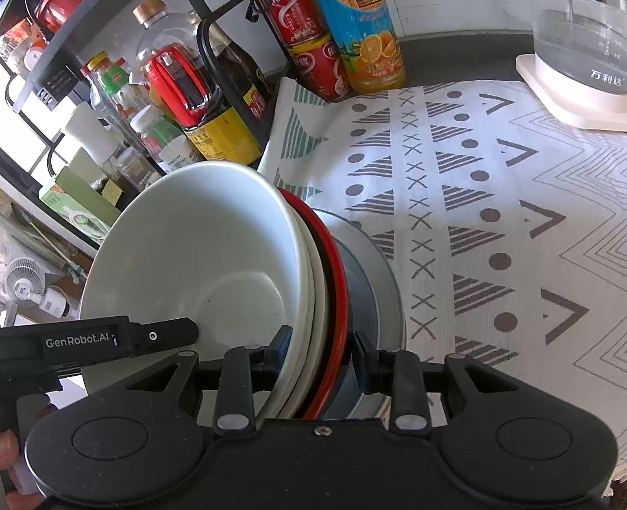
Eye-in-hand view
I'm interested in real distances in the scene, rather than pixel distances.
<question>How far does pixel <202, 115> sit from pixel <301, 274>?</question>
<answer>10.9 inches</answer>
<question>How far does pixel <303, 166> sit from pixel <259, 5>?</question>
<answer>9.4 inches</answer>
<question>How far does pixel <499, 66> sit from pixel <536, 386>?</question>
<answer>16.0 inches</answer>
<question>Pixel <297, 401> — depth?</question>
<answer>3.5 inches</answer>
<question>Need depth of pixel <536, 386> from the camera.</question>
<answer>6.0 inches</answer>
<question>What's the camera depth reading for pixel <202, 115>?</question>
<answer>11.5 inches</answer>
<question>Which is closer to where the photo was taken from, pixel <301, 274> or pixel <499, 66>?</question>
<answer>Pixel <301, 274></answer>
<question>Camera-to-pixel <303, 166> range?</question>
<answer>13.5 inches</answer>
